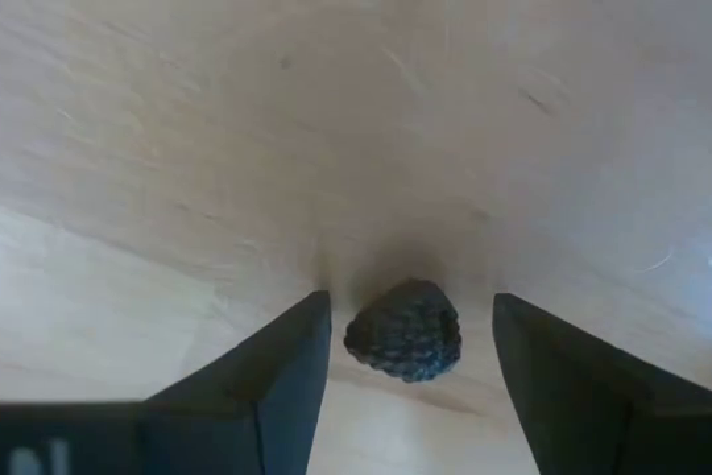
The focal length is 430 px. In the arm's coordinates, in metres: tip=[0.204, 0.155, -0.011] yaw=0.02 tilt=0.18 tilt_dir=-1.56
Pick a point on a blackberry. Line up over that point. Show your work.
Blackberry: at (405, 329)
Spot straight below the gripper: (422, 310)
Error right in the picture ≈ -0.005 m
Error up in the picture ≈ 0.002 m
Picture right, in the arm's axes = (cos(yaw), sin(yaw)) = (cos(0.02), sin(0.02)) = (1.000, 0.020)
Picture up, in the arm's axes = (-sin(yaw), cos(yaw)) = (-0.020, 1.000)
Move = error right · picture right + error up · picture up = -0.005 · (1.000, 0.020) + 0.002 · (-0.020, 1.000) = (-0.005, 0.002) m
Target = tip + move = (0.204, 0.155) + (-0.005, 0.002) = (0.199, 0.157) m
Distance to move = √((-0.005)² + 0.002²) = 0.005 m
Lined up to begin with (within 0.02 m)? 0.005 < 0.02, so yes
